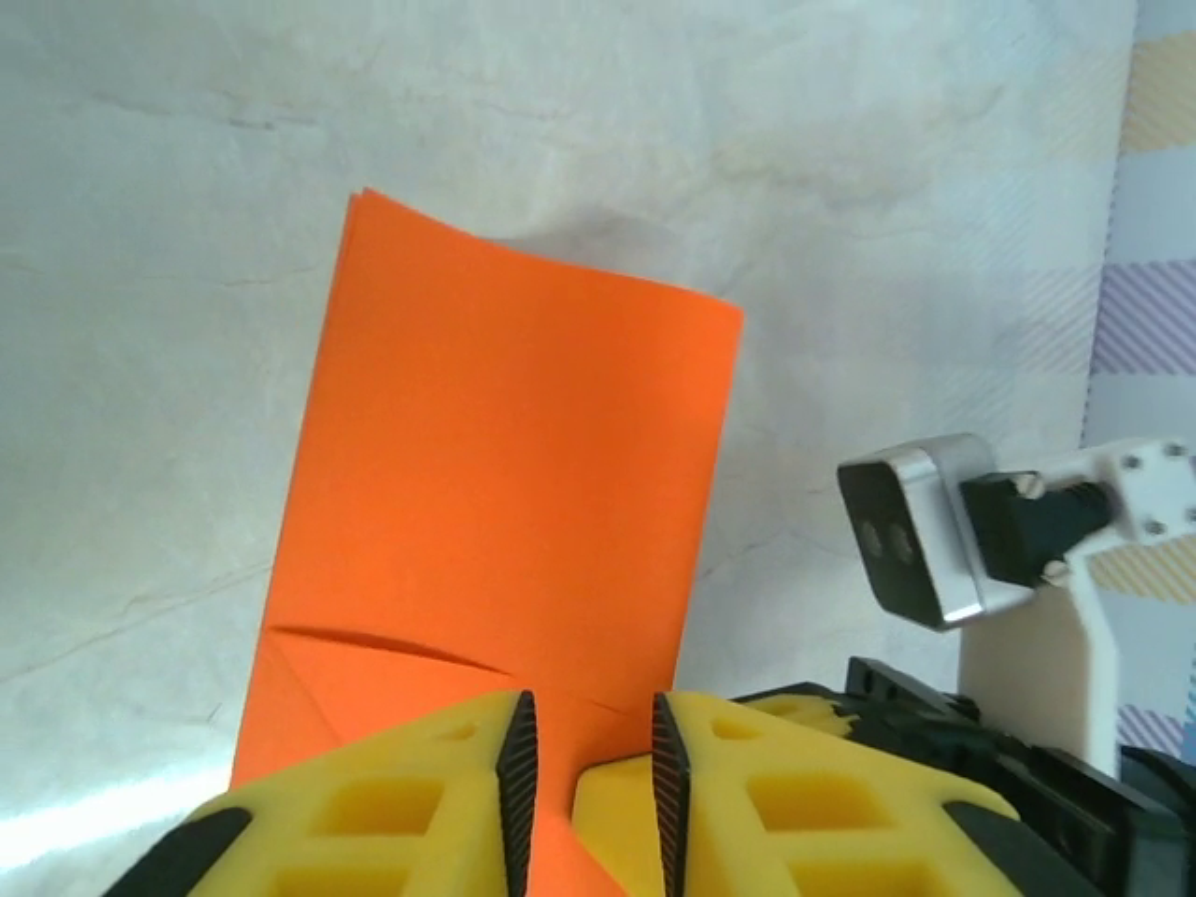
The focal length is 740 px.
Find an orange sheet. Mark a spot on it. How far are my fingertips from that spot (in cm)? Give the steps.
Where the fingertips would meet: pixel (593, 728), depth ≈ 9.3 cm
Orange sheet: pixel (505, 462), depth ≈ 16.7 cm
Ahead = object depth − fingertip depth = 16.7 − 9.3 = 7.4 cm
Right of the fingertips ≈ -1.9 cm
Down from the fingertips ≈ -3.3 cm
Distance = √(ahead² + right² + down²) = √(7.4² + (-1.9)² + (-3.3)²) = 8.3 cm
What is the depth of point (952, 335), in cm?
35.6
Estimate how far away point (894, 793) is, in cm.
6.4
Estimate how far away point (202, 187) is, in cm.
12.5
